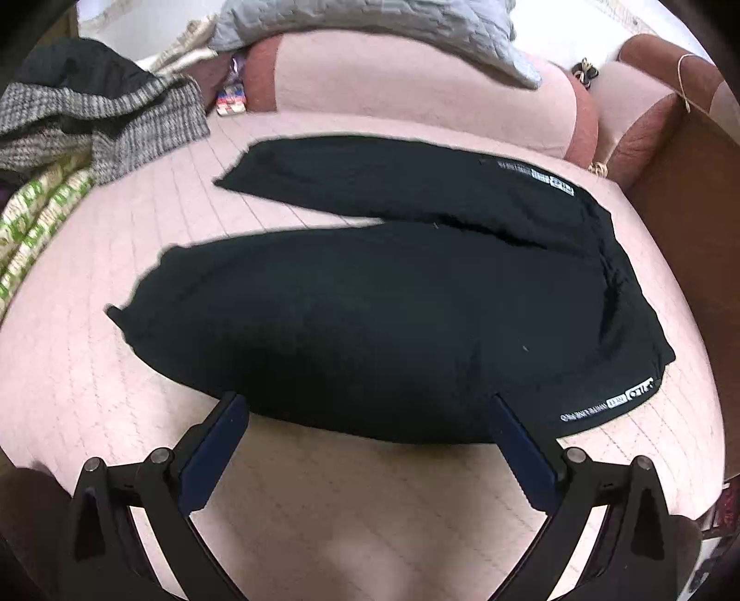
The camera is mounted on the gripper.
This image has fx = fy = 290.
depth to the spot at [317, 73]: 399 millimeters.
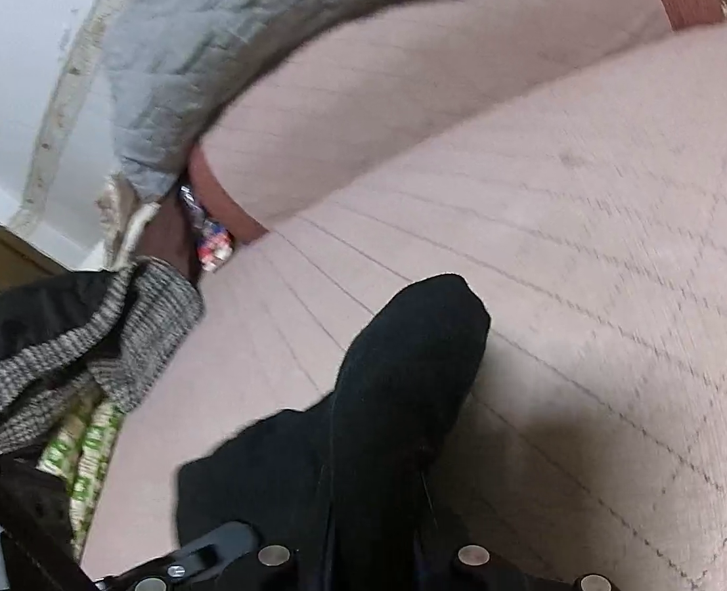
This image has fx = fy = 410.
depth to the spot at [591, 563]: 111 millimeters.
